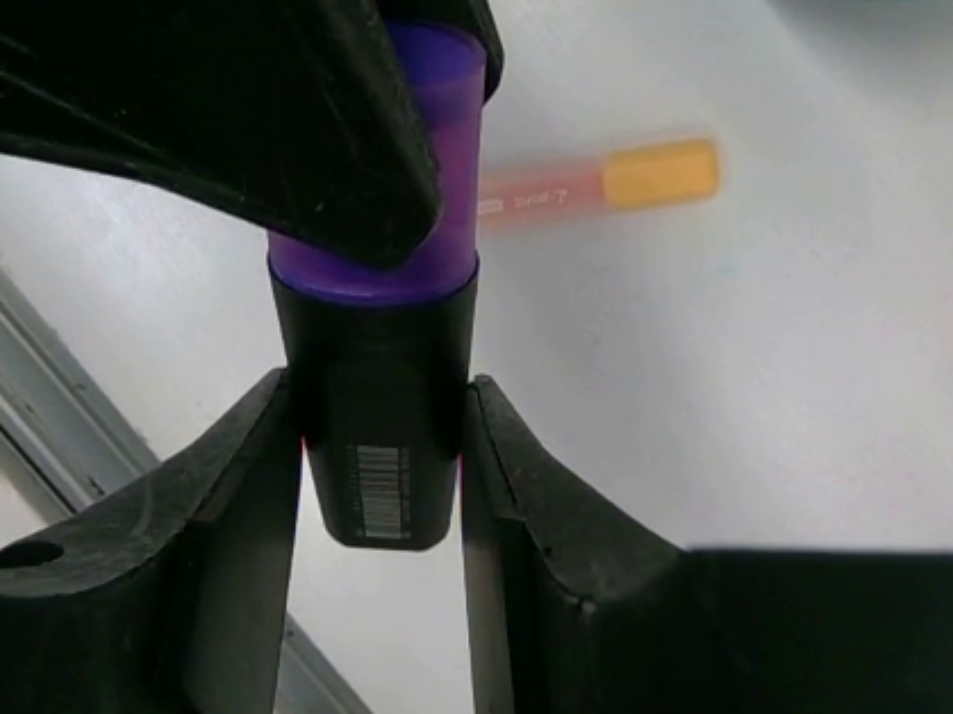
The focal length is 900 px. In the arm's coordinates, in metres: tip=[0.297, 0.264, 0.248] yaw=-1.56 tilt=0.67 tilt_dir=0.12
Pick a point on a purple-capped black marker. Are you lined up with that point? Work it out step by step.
Purple-capped black marker: at (378, 339)
Going straight down, the gripper lands at: (380, 392)
Gap right in the picture ≈ 0.003 m
Gap up in the picture ≈ 0.017 m
Picture right, in the arm's axes = (cos(yaw), sin(yaw)) = (cos(-1.56), sin(-1.56)) = (0.011, -1.000)
Picture up, in the arm's axes = (-sin(yaw), cos(yaw)) = (1.000, 0.011)
Move = gap right × picture right + gap up × picture up = 0.003 × (0.011, -1.000) + 0.017 × (1.000, 0.011) = (0.017, -0.003) m
Target = tip + move = (0.297, 0.264) + (0.017, -0.003) = (0.314, 0.261) m
Distance to move = √(0.017² + (-0.003)²) = 0.017 m
Lined up (within 0.02 m)? 0.017 < 0.02, so yes
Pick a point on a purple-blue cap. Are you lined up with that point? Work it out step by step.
Purple-blue cap: at (444, 62)
Going straight down, the gripper lands at: (380, 392)
Gap right in the picture ≈ 0.013 m
Gap up in the picture ≈ 0.052 m
Picture right, in the arm's axes = (cos(yaw), sin(yaw)) = (cos(-1.56), sin(-1.56)) = (0.011, -1.000)
Picture up, in the arm's axes = (-sin(yaw), cos(yaw)) = (1.000, 0.011)
Move = gap right × picture right + gap up × picture up = 0.013 × (0.011, -1.000) + 0.052 × (1.000, 0.011) = (0.052, -0.012) m
Target = tip + move = (0.297, 0.264) + (0.052, -0.012) = (0.349, 0.252) m
Distance to move = √(0.052² + (-0.012)²) = 0.053 m
Lined up (within 0.02 m)? 0.053 ≥ 0.02, so no
